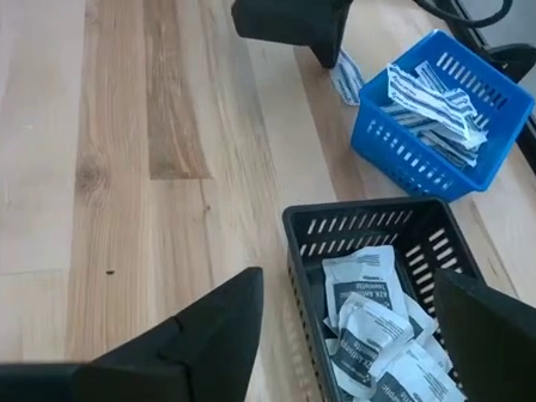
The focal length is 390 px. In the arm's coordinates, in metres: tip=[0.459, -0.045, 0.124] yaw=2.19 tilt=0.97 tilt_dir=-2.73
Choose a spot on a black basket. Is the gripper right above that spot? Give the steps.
Black basket: at (378, 227)
Going straight down, the gripper lands at: (262, 375)
Error right in the image ≈ 0.063 m
Error up in the image ≈ 0.088 m
Image right, in the arm's axes = (cos(yaw), sin(yaw)) = (cos(2.19), sin(2.19)) = (-0.580, 0.814)
Image up, in the arm's axes = (-sin(yaw), cos(yaw)) = (-0.814, -0.580)
Move = error right × image right + error up × image up = 0.063 × (-0.580, 0.814) + 0.088 × (-0.814, -0.580) = (-0.108, 0.000) m
New position = tip + move = (0.459, -0.045) + (-0.108, 0.000) = (0.351, -0.045) m
Length of the move = √((-0.108)² + 0.000²) = 0.108 m
Lined up (within 0.02 m)? 0.108 ≥ 0.02, so no
